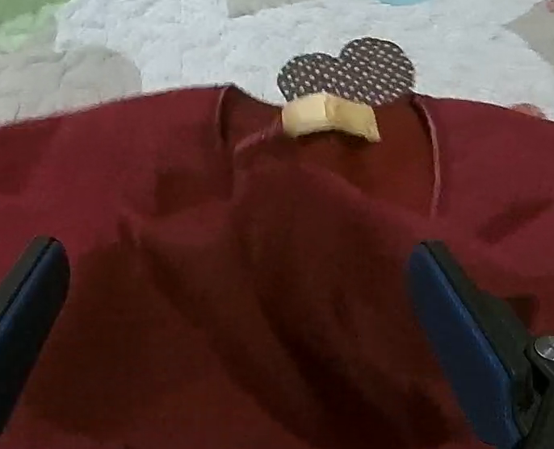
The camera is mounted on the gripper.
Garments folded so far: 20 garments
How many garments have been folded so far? 20 garments
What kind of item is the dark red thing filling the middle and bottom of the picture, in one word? garment
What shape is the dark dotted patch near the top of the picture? It is shaped like the rounded top of a heart.
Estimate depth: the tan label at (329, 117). 22 cm.
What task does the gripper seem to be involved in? handling or folding a garment
